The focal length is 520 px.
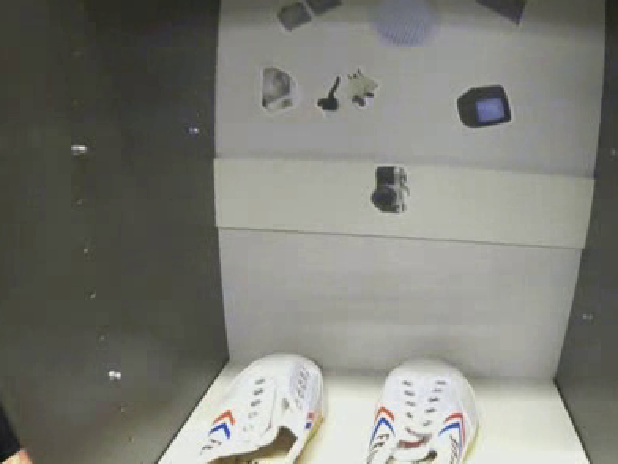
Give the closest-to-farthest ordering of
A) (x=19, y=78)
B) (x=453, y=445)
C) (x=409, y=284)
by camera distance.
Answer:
(x=19, y=78) → (x=453, y=445) → (x=409, y=284)

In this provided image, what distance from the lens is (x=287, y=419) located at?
0.352 metres

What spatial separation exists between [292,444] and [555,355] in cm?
28.2

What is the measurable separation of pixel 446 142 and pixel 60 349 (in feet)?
1.154

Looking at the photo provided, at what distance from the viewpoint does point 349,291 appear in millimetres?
483

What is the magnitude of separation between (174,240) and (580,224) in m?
0.350

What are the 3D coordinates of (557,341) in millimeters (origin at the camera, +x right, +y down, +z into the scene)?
(239, 120, 449)

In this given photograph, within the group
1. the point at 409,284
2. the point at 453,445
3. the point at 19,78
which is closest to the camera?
the point at 19,78

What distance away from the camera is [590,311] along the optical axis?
15.07 inches

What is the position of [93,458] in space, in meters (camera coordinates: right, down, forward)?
(-0.141, 0.155, 0.275)

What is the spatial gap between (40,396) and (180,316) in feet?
0.601

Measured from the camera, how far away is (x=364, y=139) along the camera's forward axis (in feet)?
1.470

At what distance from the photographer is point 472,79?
0.418 meters

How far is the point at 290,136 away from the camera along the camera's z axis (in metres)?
0.460

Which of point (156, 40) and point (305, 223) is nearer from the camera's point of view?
point (156, 40)

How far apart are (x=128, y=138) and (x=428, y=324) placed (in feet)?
1.071

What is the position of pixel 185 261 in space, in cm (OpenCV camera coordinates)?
(-10.3, 2.6, 42.1)

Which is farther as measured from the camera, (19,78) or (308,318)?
(308,318)

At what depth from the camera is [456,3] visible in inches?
15.97

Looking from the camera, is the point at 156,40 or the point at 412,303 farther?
the point at 412,303

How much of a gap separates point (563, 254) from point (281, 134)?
0.935 feet

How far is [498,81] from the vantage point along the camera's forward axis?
1.354ft

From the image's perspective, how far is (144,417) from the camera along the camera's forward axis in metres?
0.340
